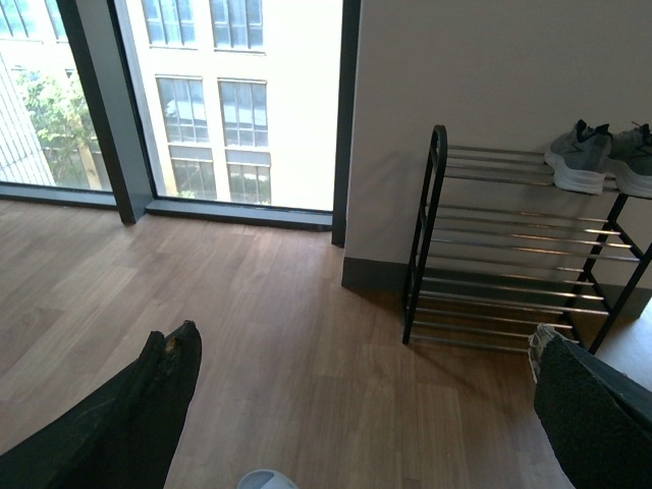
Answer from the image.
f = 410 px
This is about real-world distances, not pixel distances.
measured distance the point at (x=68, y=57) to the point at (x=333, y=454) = 60.4in
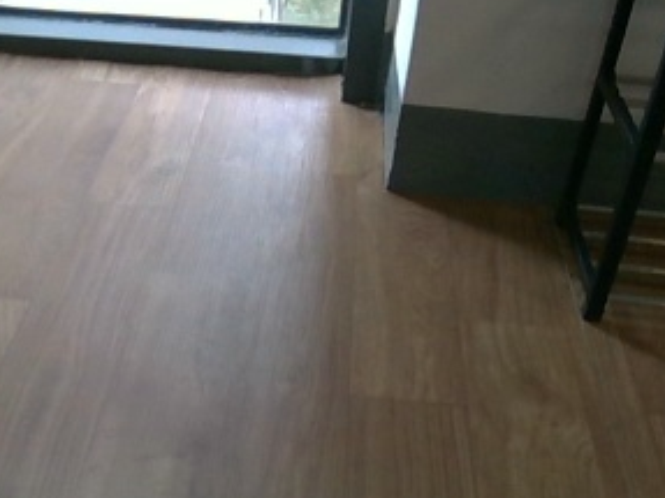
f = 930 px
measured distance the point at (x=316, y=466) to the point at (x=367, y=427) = 2.4in
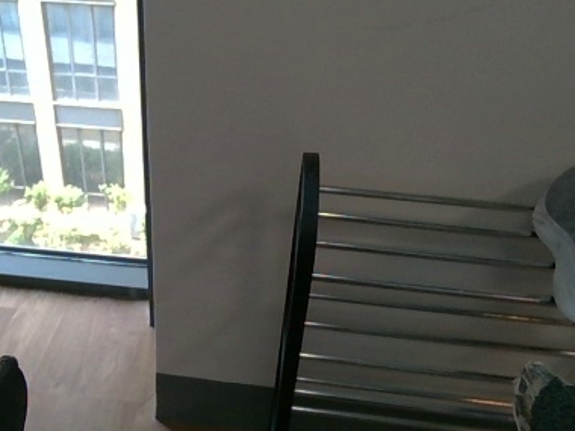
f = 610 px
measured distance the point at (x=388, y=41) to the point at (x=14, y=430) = 21.4in
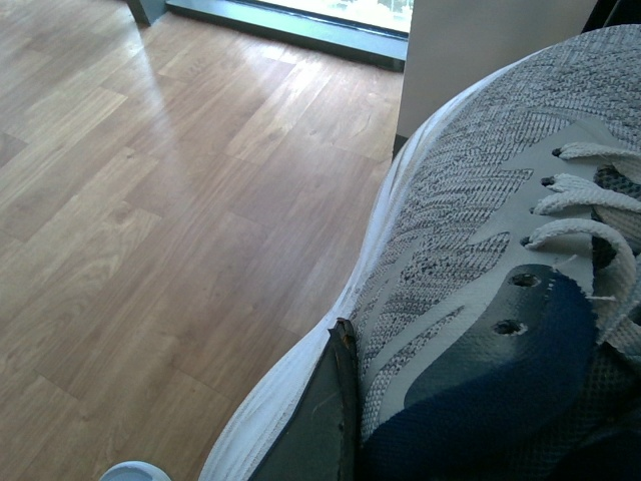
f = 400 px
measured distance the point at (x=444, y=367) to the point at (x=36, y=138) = 51.7in
